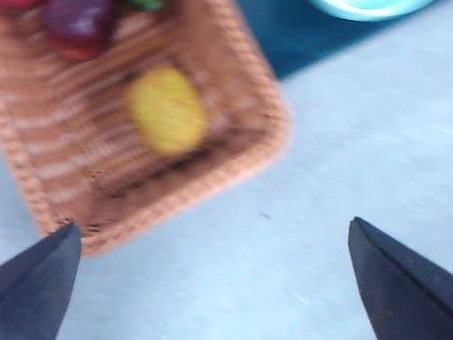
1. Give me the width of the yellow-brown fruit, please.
2 inches
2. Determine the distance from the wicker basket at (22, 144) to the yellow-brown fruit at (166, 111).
4 inches
